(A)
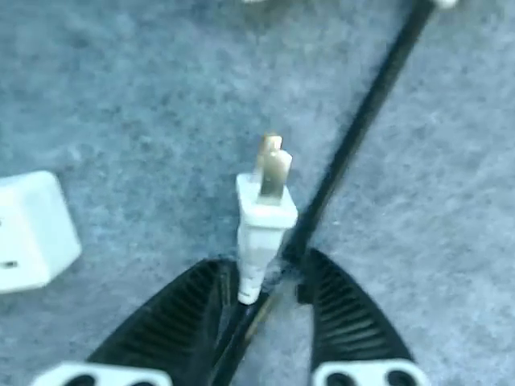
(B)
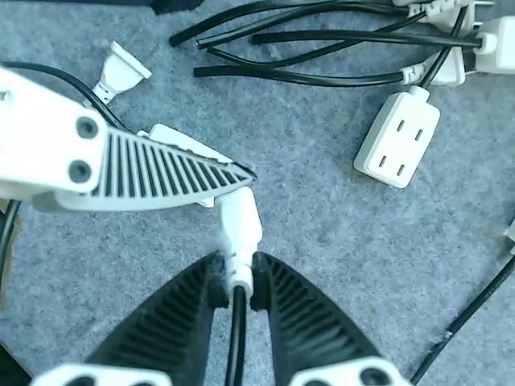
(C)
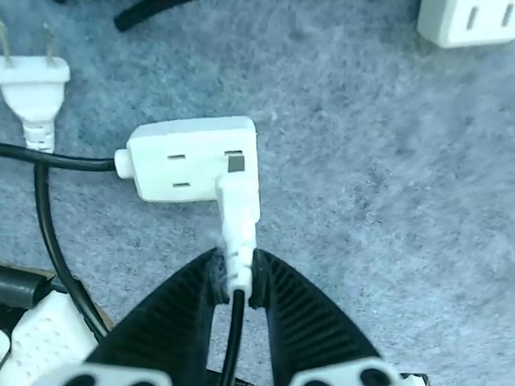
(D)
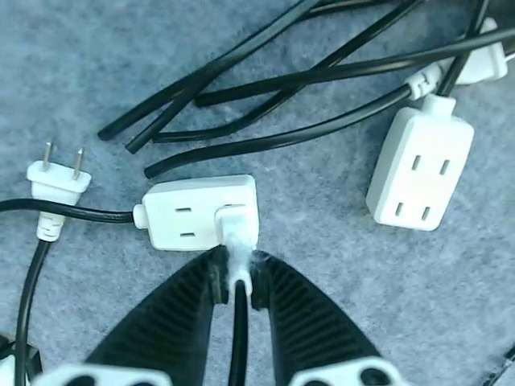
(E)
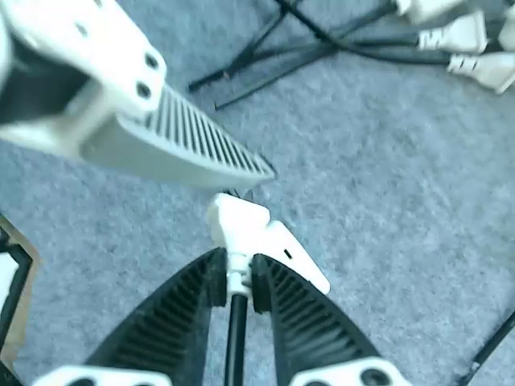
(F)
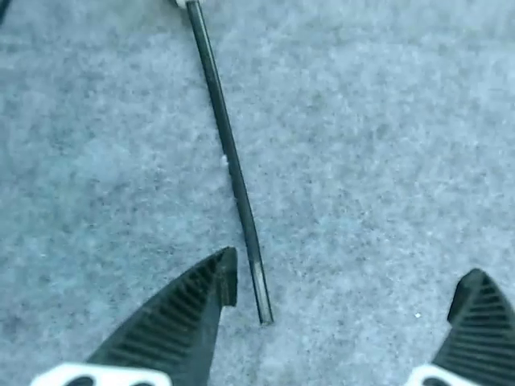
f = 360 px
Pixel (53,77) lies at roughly 15 cm from the camera.
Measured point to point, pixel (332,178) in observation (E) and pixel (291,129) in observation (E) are 4 cm apart.
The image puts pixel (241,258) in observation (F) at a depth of 15 cm.
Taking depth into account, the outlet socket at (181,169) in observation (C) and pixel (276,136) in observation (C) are 4 cm apart.
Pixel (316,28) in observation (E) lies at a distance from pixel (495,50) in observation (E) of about 11 cm.
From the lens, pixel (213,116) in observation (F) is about 15 cm away.
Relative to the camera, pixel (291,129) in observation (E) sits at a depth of 22 cm.
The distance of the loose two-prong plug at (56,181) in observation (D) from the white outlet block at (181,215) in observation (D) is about 6 cm.
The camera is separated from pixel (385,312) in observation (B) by 22 cm.
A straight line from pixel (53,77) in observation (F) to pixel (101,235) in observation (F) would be 7 cm long.
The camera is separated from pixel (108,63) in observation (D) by 16 cm.
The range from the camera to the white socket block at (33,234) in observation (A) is 10 cm.
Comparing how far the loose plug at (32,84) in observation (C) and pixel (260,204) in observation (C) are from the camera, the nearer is the loose plug at (32,84) in observation (C).
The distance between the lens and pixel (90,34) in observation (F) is 15 cm.
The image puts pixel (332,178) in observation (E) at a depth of 22 cm.
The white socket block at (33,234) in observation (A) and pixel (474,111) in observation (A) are 13 cm apart.
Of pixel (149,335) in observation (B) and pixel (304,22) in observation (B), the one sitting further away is pixel (304,22) in observation (B).
